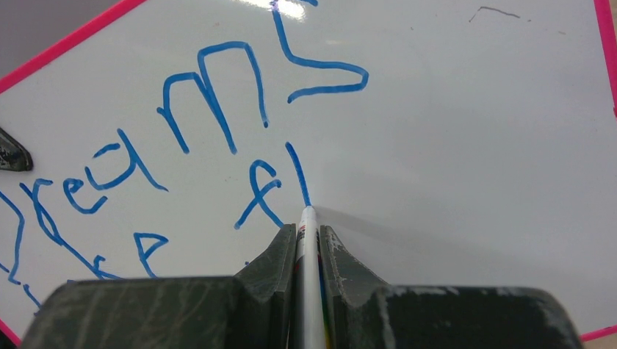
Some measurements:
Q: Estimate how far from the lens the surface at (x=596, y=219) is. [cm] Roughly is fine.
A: 17 cm or so.
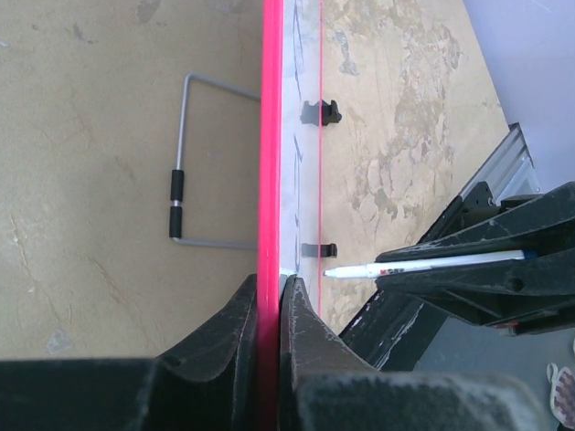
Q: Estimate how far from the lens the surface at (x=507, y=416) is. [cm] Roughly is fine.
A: 3 cm or so.
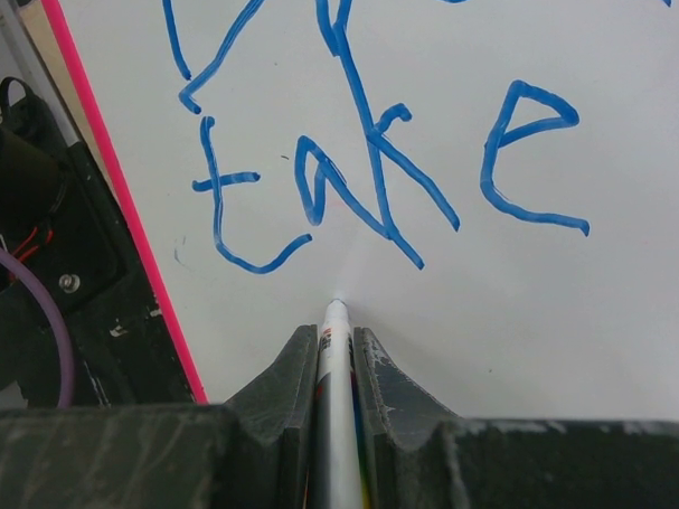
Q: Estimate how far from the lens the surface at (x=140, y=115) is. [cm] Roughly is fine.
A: 17 cm or so.
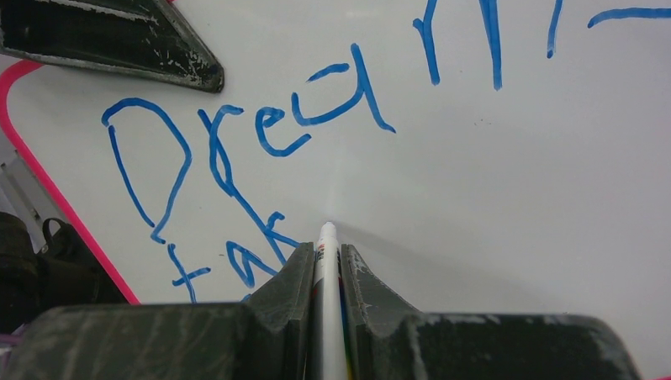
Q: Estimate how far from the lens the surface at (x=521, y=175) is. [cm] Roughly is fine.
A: 17 cm or so.
